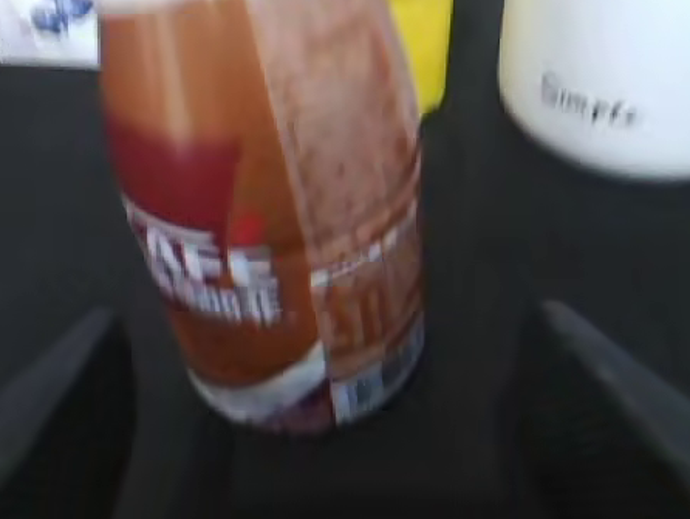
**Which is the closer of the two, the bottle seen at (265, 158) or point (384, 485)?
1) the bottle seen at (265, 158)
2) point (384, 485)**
1

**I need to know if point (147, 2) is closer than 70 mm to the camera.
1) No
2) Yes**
1

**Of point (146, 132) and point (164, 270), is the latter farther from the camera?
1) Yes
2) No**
1

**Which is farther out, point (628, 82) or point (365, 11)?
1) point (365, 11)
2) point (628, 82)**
2

